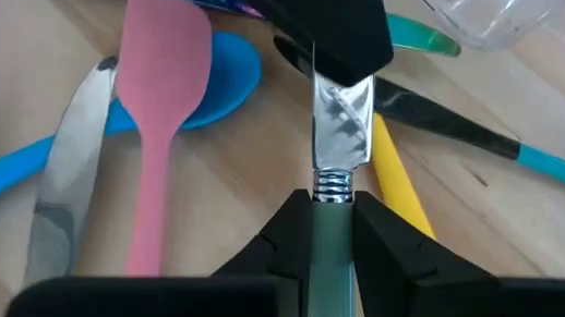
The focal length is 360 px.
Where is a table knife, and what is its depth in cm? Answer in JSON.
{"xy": [65, 186], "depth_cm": 14.0}
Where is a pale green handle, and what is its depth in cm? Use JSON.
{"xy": [331, 305], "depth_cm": 9.5}
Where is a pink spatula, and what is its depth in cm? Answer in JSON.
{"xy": [165, 44], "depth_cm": 16.0}
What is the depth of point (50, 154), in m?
0.143
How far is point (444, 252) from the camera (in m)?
0.068
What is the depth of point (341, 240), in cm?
9.6
